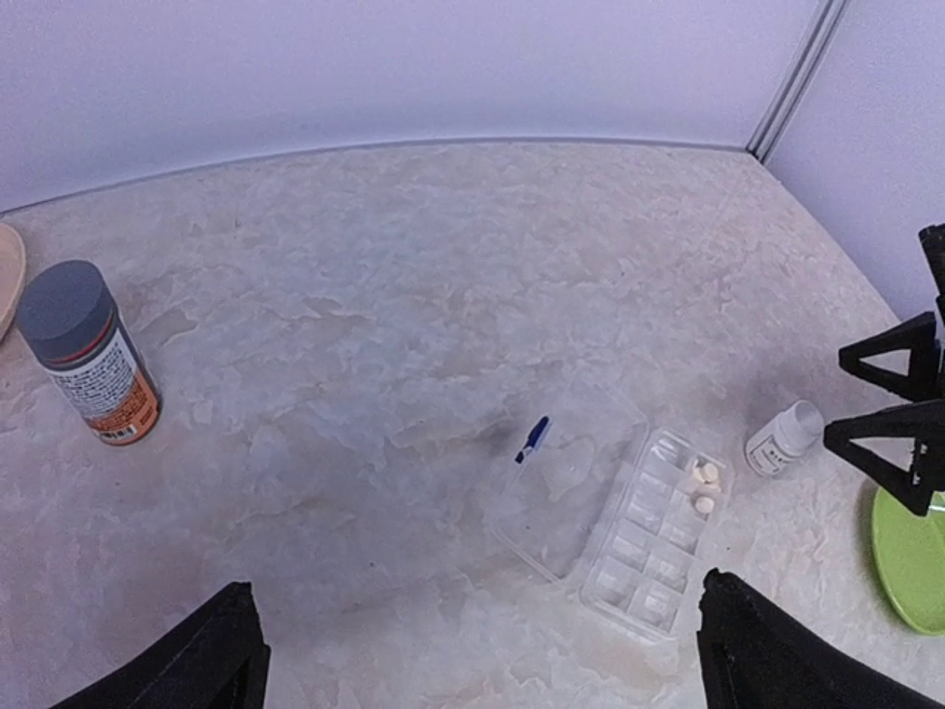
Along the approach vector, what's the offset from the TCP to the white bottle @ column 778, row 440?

~19.2 cm

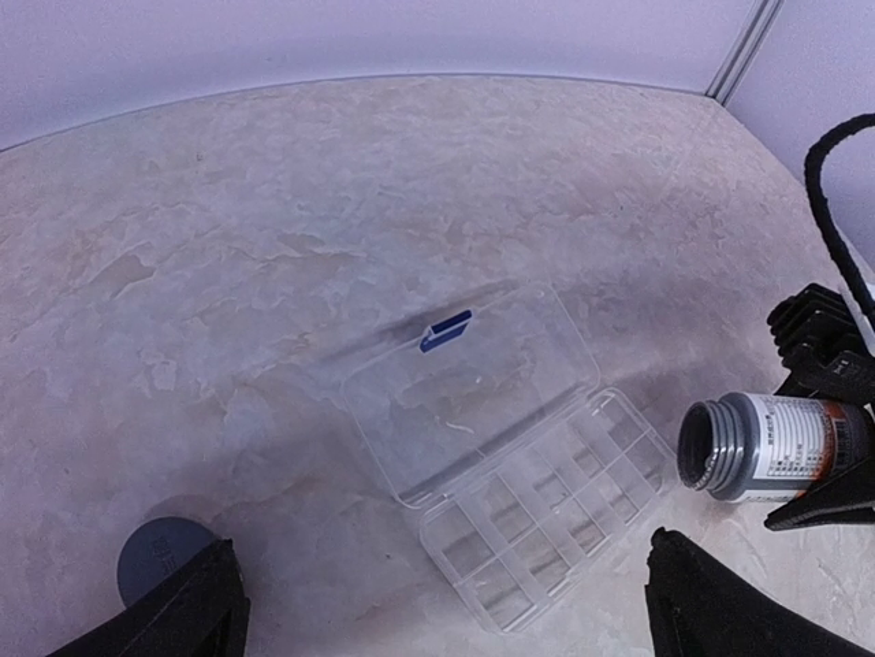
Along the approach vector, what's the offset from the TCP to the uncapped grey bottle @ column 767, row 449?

~6.6 cm

